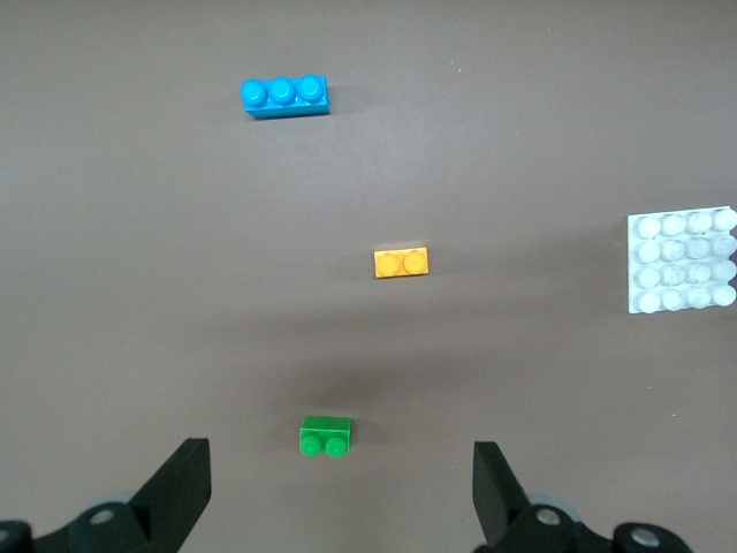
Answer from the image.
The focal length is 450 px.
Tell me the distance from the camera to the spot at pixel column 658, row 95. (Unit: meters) 0.537 metres.
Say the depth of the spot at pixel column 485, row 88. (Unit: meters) 0.535 metres.
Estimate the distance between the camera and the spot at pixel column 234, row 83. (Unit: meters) 0.533 metres.
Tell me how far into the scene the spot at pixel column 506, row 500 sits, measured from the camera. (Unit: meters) 0.114 metres.
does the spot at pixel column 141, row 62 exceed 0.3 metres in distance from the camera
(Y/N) Y.
